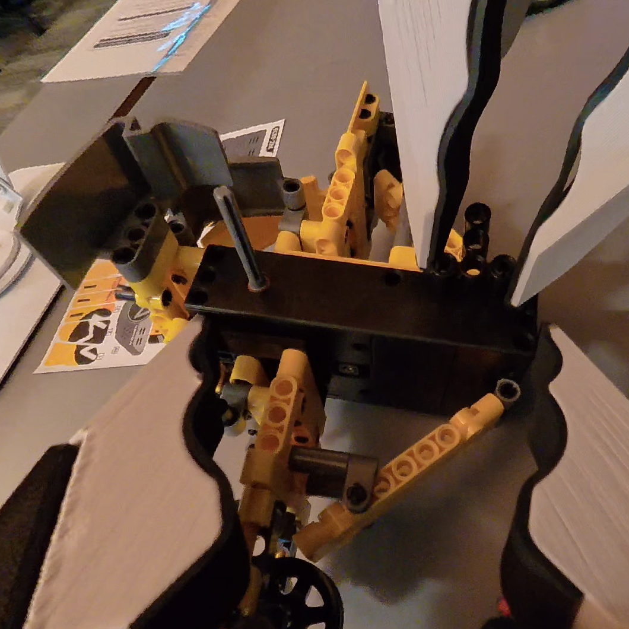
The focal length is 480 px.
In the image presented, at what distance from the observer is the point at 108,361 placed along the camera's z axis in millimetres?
289

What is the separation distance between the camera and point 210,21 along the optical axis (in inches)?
20.19

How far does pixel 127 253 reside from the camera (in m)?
0.146

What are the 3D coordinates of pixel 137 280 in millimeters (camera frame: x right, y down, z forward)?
(-48, -7, 146)

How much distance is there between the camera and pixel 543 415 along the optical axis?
9.6 cm

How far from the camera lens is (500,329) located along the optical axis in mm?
131

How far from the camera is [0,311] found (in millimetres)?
360

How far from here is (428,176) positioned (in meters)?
0.115

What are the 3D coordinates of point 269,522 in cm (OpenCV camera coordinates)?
(-1.0, 5.3, 11.6)

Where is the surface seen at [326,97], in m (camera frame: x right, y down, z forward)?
(0.014, -0.145, 0.355)

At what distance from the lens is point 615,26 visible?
27.3 centimetres

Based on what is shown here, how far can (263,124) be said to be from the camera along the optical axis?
36.9 cm
